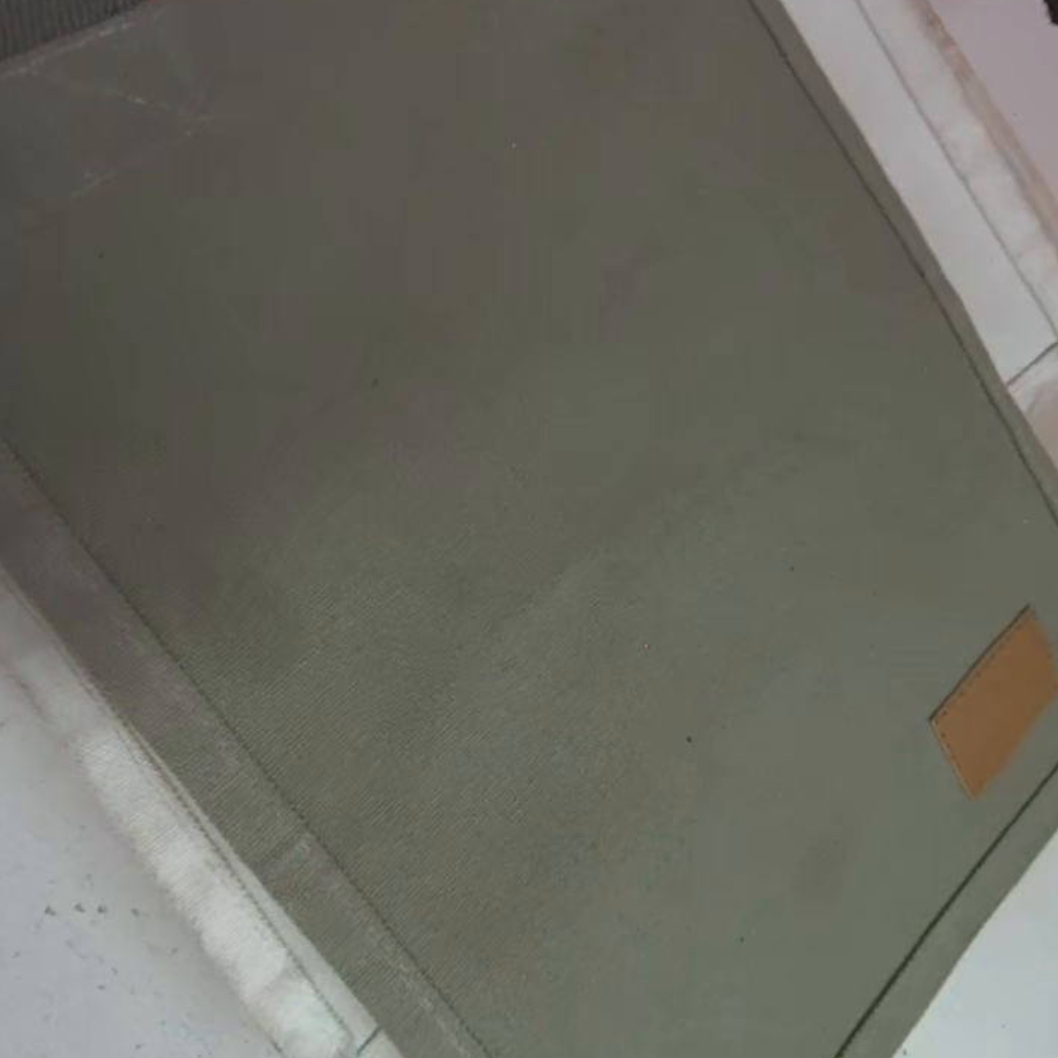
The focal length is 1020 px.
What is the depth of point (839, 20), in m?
0.320
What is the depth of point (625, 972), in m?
0.252
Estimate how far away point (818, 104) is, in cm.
30.5
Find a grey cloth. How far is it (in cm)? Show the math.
Position in the image: (405, 322)
Edges: (187, 0), (944, 970)
Size in the image = √((944 − 187)² + (970 − 0)²) = 1230 px
Physical size ≈ 29.8 cm
Depth = focal length × physical size ÷ size in the image = 1020 × 29.8 ÷ 1230 = 24.7 cm
